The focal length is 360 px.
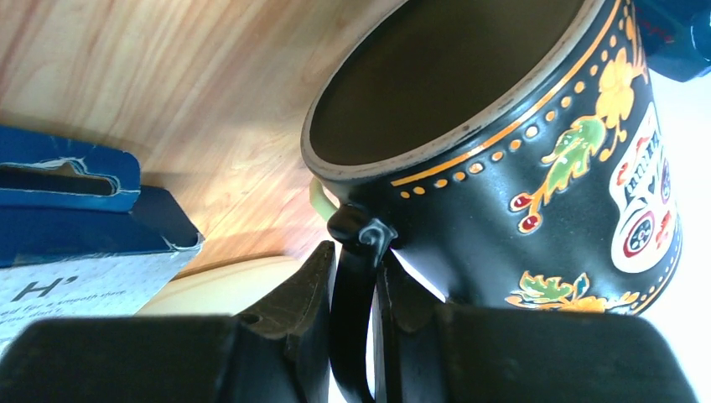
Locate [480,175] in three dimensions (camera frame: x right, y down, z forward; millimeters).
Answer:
(29, -5, 81)

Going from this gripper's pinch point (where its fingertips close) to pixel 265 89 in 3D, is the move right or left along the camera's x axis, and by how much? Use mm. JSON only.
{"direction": "left", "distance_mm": 30}

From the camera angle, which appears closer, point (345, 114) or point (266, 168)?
point (345, 114)

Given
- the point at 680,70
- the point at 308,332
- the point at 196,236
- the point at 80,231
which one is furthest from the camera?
the point at 680,70

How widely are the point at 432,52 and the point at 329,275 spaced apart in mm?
70

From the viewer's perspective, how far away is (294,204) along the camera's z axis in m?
0.285

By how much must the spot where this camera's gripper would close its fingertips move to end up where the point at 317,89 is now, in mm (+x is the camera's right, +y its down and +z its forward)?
(-11, -71, 24)

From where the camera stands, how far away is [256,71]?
0.137 meters

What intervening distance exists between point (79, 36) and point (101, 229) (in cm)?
5.7

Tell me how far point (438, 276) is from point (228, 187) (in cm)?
12.9

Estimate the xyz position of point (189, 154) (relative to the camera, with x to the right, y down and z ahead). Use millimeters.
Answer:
(-69, -19, 152)

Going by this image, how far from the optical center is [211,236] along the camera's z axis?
0.235 metres

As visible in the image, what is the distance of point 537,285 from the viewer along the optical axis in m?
0.106

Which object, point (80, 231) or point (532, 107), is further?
point (80, 231)

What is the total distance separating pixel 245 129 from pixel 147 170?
4.4cm

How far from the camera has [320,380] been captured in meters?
0.081

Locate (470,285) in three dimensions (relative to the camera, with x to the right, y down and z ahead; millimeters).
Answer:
(36, 26, 110)

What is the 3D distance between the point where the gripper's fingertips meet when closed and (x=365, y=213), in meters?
0.052

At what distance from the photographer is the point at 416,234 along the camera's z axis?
0.100 meters

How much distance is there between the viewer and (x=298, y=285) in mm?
90

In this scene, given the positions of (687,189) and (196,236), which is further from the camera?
(687,189)

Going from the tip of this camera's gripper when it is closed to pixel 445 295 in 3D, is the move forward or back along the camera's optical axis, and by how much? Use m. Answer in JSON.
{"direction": "back", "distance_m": 0.027}

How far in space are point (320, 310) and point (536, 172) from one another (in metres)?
0.058

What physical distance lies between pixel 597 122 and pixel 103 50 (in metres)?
0.123

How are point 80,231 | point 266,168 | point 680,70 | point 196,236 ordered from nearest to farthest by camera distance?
point 80,231, point 196,236, point 266,168, point 680,70

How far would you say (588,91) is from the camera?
0.247 feet

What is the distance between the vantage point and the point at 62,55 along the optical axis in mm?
88
